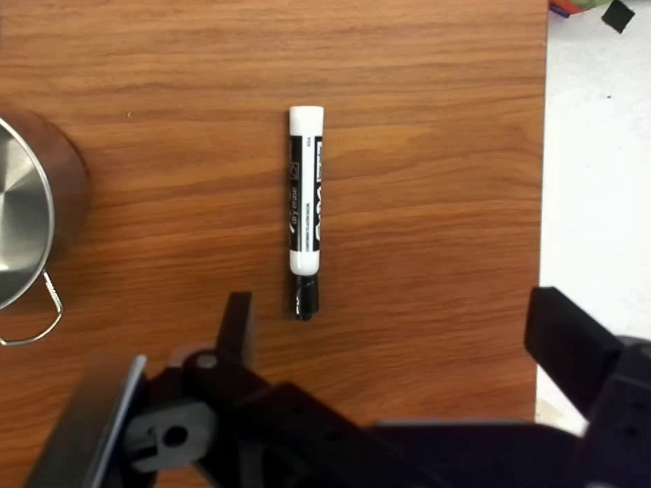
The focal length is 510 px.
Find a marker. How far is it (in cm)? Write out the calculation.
Location: (306, 116)
Endpoints: (304, 320), (306, 106)
Size in the image = sqrt((306 - 304)**2 + (320 - 106)**2) = 214 px
Physical size ~ 12.2 cm
Depth = focal length * physical size / size in the image = 510 * 12.2 / 214 = 29.1 cm
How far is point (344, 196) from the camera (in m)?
0.298
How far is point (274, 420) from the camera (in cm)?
8.8
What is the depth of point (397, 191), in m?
0.302
